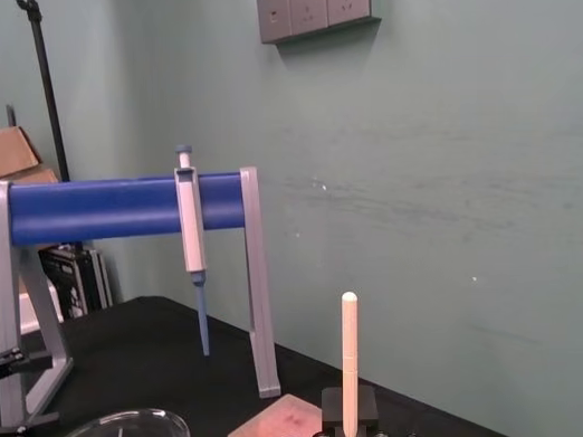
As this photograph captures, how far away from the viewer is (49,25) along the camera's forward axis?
1651mm

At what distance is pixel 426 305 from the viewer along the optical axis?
78.5cm

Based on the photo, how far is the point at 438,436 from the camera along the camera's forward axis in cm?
43.8

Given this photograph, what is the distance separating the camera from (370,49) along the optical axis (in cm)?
77.2

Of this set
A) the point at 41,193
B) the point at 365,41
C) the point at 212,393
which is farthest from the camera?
the point at 365,41

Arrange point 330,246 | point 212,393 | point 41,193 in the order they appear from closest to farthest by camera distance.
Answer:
1. point 41,193
2. point 212,393
3. point 330,246

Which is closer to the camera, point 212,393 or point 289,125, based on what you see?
point 212,393

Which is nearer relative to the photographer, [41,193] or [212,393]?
[41,193]

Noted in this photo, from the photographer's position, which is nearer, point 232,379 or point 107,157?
point 232,379

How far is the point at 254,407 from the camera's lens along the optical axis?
514 mm

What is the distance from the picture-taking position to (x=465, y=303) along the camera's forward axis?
73.0 centimetres

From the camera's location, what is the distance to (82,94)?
5.213 ft

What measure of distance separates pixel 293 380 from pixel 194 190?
0.897 ft

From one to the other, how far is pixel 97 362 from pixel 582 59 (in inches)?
31.03

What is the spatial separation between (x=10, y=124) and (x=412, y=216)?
2.164 m

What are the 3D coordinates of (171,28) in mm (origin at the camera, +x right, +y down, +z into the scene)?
(-303, -482, 1159)

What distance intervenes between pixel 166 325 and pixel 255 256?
0.312 m

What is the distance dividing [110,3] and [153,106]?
344 mm

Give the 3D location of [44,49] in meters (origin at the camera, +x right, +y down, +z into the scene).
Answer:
(-0.572, -0.390, 1.074)

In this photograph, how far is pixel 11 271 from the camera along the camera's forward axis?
49.6 cm

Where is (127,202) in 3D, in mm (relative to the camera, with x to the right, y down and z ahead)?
(-189, -18, 524)

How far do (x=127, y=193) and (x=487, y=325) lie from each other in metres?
0.589

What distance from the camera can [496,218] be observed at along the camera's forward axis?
2.193 feet
